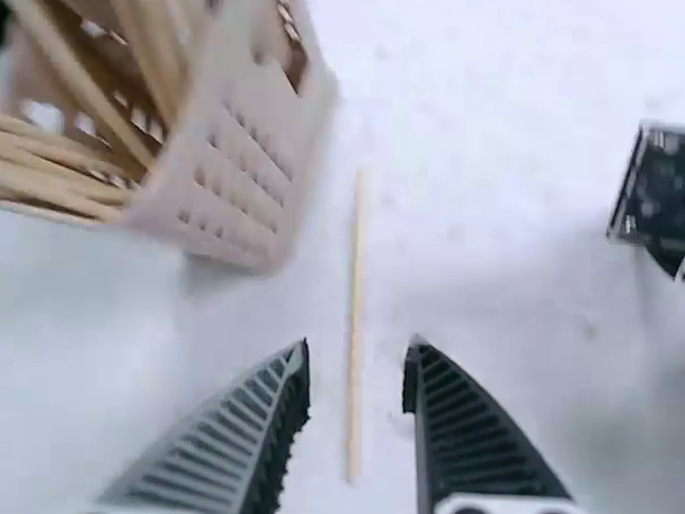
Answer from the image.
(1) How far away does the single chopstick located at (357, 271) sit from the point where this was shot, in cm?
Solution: about 28.4 cm
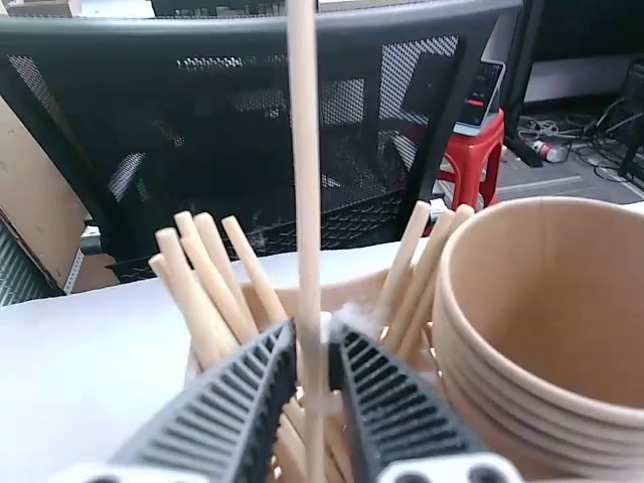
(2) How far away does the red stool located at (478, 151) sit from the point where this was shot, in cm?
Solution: about 131.0 cm
